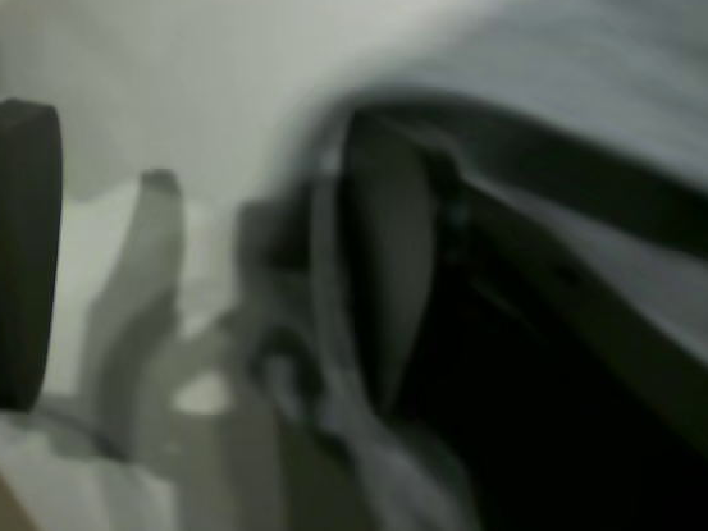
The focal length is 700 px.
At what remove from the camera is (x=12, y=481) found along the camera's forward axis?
220 mm

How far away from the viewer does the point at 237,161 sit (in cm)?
19.6

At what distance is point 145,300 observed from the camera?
8.13 inches

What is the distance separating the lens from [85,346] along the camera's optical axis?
21.2 centimetres

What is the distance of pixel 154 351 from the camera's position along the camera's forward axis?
0.207m

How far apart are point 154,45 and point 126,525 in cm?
14.8

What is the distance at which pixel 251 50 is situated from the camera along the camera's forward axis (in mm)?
192

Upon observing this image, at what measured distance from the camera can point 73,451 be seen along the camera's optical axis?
8.48 inches

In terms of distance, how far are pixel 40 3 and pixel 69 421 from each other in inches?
5.33

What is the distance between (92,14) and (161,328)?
0.326ft

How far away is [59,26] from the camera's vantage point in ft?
0.669

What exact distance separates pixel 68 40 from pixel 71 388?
11.1 centimetres

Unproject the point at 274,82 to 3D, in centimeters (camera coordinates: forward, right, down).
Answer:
(19.2, -2.2, -5.1)

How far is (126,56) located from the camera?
200 mm

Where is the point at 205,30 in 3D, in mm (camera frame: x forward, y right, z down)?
(195, -43, -68)

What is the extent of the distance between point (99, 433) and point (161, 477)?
0.025 m

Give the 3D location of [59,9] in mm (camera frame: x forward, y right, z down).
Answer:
(204, -92, -81)
